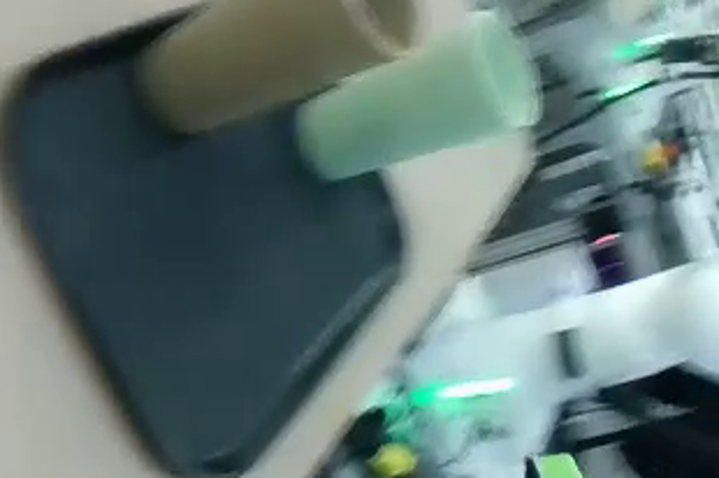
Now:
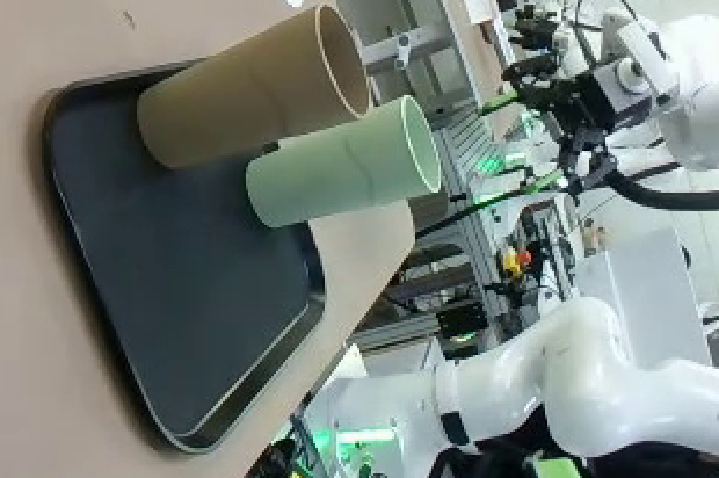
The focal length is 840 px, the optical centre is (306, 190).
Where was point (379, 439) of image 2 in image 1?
[494, 391]
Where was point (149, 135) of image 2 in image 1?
[157, 99]
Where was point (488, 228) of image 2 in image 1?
[625, 122]
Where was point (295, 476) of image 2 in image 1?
[388, 447]
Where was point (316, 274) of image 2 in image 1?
[390, 233]
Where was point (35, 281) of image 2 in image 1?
[0, 305]
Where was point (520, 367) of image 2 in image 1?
[643, 312]
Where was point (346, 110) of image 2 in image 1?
[383, 50]
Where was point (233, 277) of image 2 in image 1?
[283, 249]
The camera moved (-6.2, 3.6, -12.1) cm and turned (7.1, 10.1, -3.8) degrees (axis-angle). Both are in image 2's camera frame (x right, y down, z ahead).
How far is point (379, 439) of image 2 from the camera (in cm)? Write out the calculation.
Same point in image 1: (494, 391)
Lens distortion: too large to triangulate
Depth by eye ≈ 102.2 cm
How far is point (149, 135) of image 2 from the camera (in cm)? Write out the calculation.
Same point in image 1: (157, 99)
Lens distortion: small
Corrected for the turn = (157, 99) rotated by (-7.1, -10.1, 3.8) degrees = (2, 187)
Shift in x = 2 − 149 = -147 px
Pixels from centre = 2 − 306 = -304 px
Depth = (focal length × move right − pixels from centre × move ahead) ÷ shift = (840 × (-6.2) − (-304) × (-12.1)) ÷ (-147) = (-5208 − 3678.4) ÷ (-147) = -8886.4 ÷ (-147) = 60.5 cm
